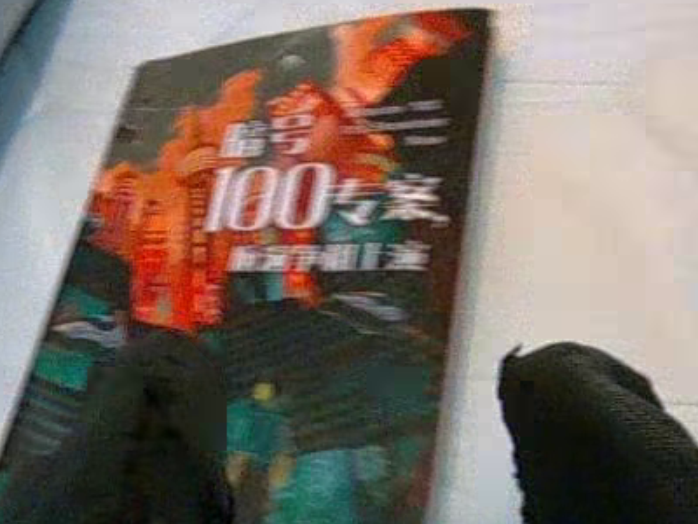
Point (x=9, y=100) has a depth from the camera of 32.3 cm.
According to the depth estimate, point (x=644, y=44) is 23.8 cm from the camera.
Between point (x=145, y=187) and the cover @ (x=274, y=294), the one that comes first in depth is the cover @ (x=274, y=294).
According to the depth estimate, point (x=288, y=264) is 22.4 cm from the camera.
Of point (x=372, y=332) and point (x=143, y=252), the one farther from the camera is point (x=143, y=252).
